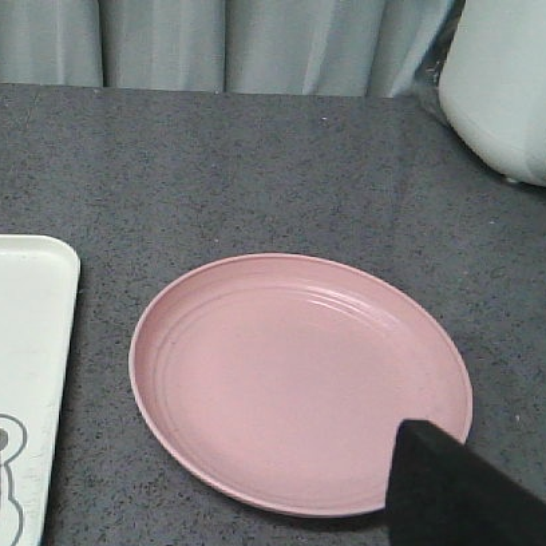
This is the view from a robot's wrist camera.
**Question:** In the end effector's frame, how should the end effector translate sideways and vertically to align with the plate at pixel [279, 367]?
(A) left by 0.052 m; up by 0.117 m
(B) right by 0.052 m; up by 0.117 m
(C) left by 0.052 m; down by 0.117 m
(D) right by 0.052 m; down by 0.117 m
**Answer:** D

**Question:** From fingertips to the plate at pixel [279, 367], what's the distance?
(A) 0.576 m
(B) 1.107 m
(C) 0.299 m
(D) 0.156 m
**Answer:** C

